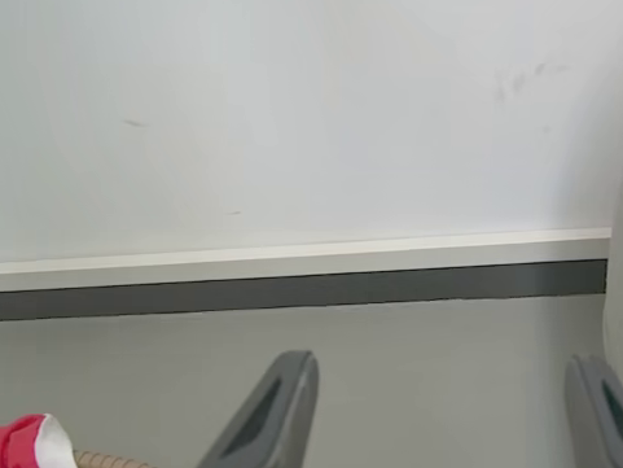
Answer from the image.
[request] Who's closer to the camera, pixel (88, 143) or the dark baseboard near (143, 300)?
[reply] Pixel (88, 143).
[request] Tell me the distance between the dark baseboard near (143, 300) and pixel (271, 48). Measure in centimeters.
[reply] Somewhere around 29.2 cm.
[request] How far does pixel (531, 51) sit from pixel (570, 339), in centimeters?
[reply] Straight line: 23.6 cm.
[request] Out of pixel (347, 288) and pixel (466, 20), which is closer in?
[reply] Pixel (466, 20), by the look of it.
